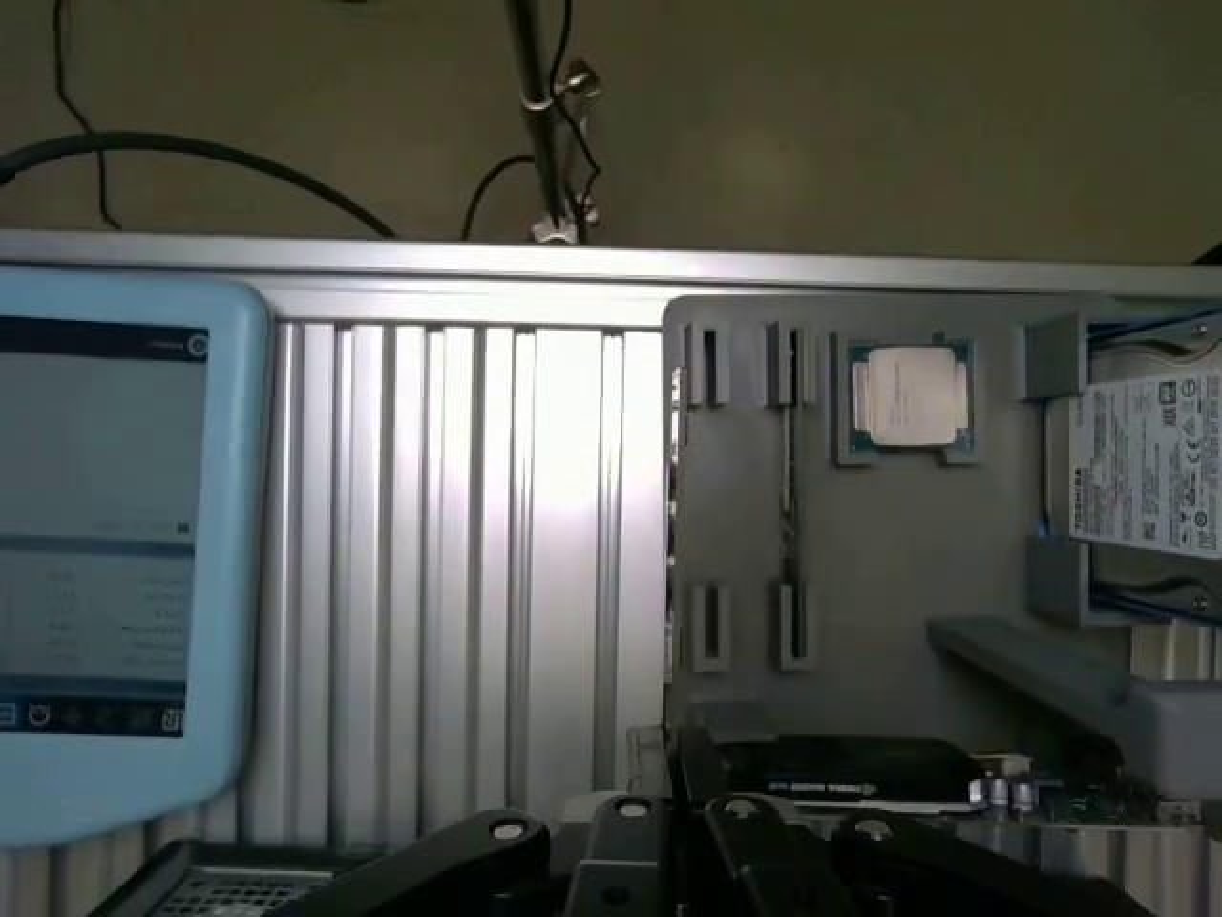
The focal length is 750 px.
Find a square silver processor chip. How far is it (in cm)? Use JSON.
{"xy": [909, 390], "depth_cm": 31.8}
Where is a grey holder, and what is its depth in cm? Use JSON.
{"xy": [1159, 725], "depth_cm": 19.9}
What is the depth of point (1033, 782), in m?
0.27
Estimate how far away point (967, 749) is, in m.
0.33
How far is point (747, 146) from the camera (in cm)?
120.7
